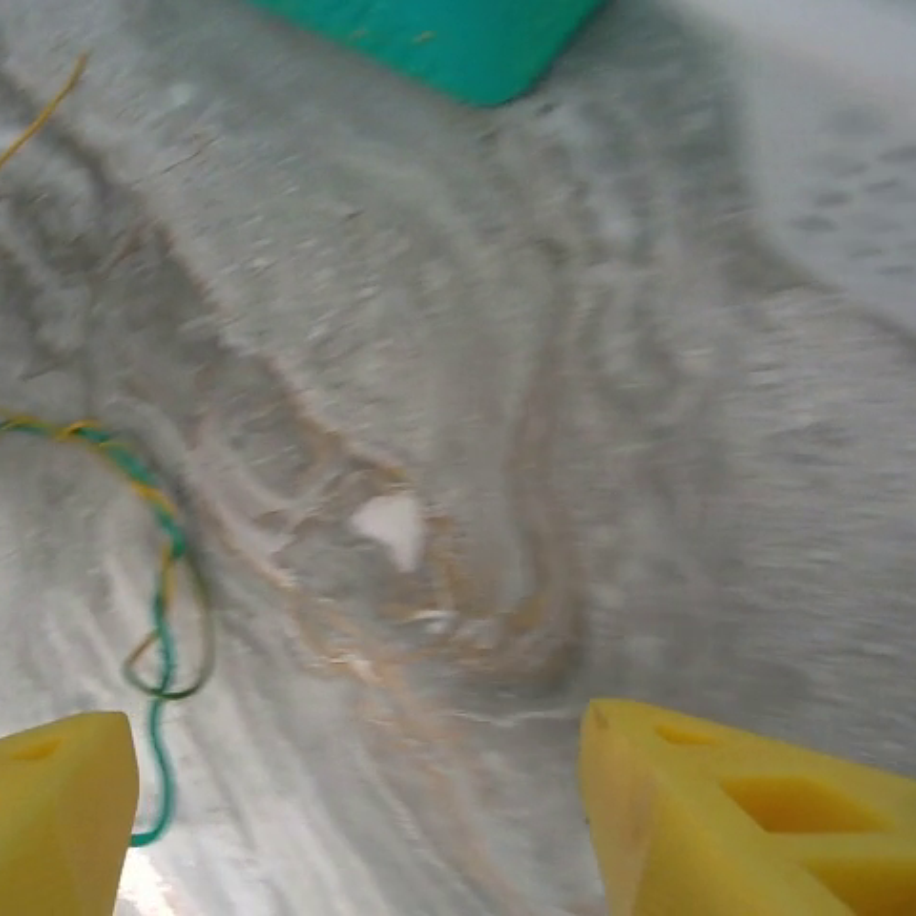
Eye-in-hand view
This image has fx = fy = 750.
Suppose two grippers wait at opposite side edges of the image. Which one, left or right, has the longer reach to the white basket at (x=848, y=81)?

left

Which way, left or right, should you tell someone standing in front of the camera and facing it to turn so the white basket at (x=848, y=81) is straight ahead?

left

